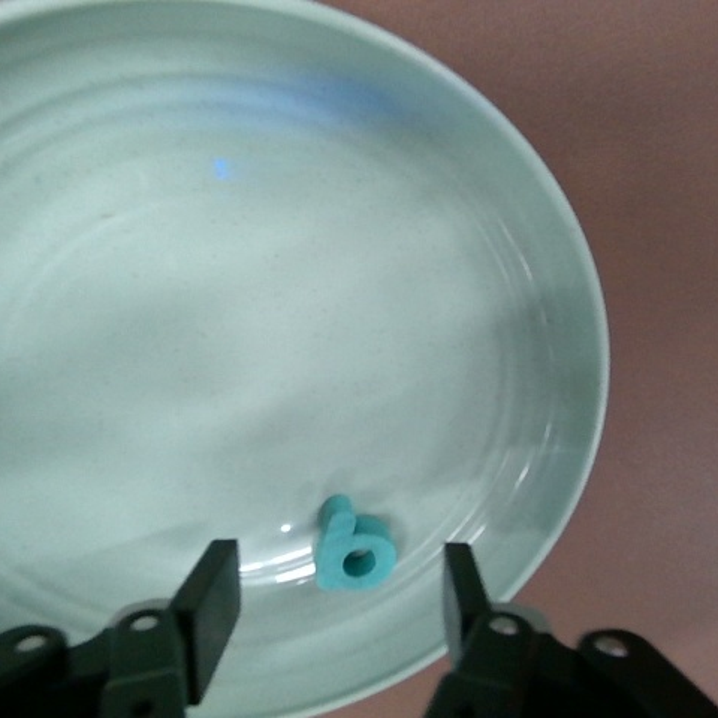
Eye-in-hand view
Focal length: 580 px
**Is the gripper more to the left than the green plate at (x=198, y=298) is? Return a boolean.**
false

